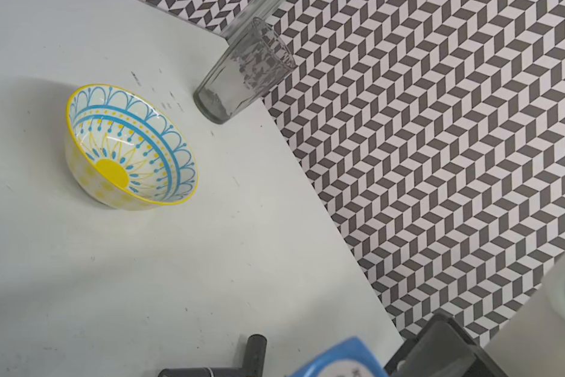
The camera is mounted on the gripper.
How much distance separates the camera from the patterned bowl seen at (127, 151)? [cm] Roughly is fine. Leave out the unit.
40
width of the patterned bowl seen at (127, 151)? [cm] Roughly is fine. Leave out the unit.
12
